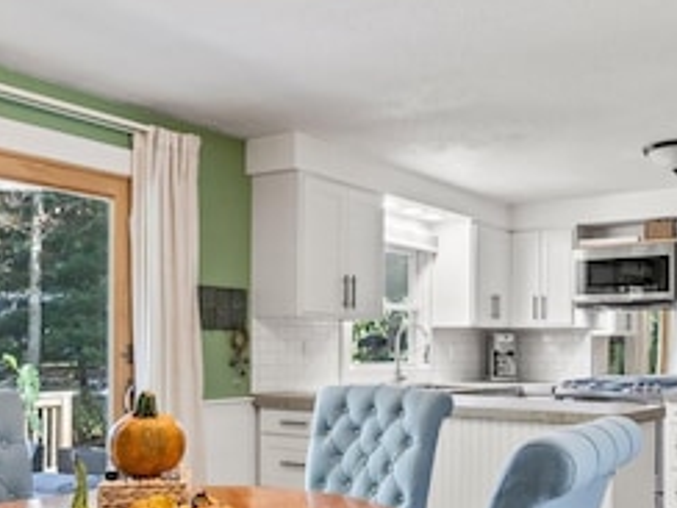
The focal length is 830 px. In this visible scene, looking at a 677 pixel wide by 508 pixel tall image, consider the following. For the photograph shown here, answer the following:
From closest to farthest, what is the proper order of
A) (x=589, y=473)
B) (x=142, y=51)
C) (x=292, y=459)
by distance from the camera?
(x=589, y=473) → (x=142, y=51) → (x=292, y=459)

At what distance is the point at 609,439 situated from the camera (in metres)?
1.37

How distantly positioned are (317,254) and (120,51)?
1.57 m

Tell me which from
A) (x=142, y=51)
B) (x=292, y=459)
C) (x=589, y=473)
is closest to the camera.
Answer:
(x=589, y=473)

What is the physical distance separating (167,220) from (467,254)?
2.63 m

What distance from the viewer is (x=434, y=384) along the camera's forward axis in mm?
5670

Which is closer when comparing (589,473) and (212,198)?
(589,473)

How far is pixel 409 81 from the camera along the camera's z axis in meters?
3.52

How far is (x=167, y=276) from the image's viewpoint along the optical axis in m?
3.85

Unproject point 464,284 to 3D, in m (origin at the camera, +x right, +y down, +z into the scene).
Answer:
(0.91, 0.24, 5.93)

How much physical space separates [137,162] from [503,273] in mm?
3252

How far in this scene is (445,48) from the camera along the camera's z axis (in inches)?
123

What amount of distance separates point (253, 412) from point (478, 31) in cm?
234

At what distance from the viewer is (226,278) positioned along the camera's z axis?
14.4 ft

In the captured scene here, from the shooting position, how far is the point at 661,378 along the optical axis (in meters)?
5.43

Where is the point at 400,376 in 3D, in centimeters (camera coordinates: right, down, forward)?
(45, 87, 576)

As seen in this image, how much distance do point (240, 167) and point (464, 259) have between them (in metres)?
2.05

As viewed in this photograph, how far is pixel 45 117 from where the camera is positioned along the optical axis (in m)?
3.65

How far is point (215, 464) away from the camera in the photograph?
409 cm

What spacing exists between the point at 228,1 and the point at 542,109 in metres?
1.70

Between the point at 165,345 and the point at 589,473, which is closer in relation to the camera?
the point at 589,473

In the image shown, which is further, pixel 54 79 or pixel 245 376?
pixel 245 376

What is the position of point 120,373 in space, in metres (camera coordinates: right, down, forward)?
(-0.99, 0.56, 3.84)
